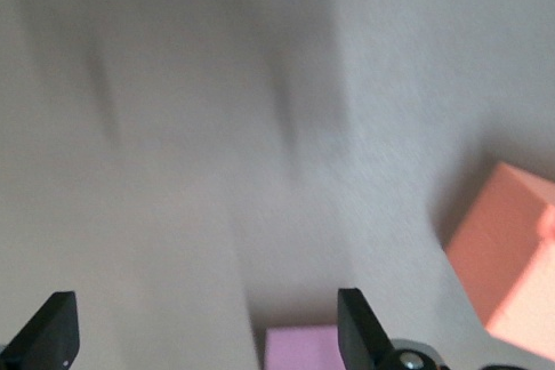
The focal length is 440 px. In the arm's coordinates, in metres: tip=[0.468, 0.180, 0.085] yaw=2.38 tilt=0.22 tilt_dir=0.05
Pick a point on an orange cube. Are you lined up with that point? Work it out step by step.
Orange cube: pixel (538, 263)
Spot straight below the gripper: (241, 197)
Offset right in the image ≈ 0.127 m
Offset up in the image ≈ 0.004 m
Image right, in the arm's axes = (cos(yaw), sin(yaw)) = (cos(2.38), sin(2.38)) = (-0.724, 0.690)
Image up, in the arm's axes = (-sin(yaw), cos(yaw)) = (-0.690, -0.724)
Move = offset right * image right + offset up * image up = 0.127 * (-0.724, 0.690) + 0.004 * (-0.690, -0.724) = (-0.095, 0.085) m
Goal = tip + move = (0.468, 0.180) + (-0.095, 0.085) = (0.373, 0.265) m
Distance to move = sqrt((-0.095)^2 + 0.085^2) = 0.127 m
Lined up (within 0.02 m)? 0.127 >= 0.02, so no
